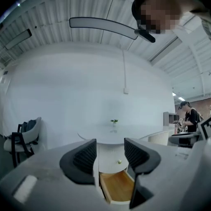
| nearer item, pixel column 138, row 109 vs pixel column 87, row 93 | pixel column 87, row 93 |
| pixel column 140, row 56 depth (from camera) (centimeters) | 103 |
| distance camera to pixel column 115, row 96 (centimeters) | 103 |
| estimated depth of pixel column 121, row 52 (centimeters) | 106 |
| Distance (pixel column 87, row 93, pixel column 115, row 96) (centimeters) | 45 |
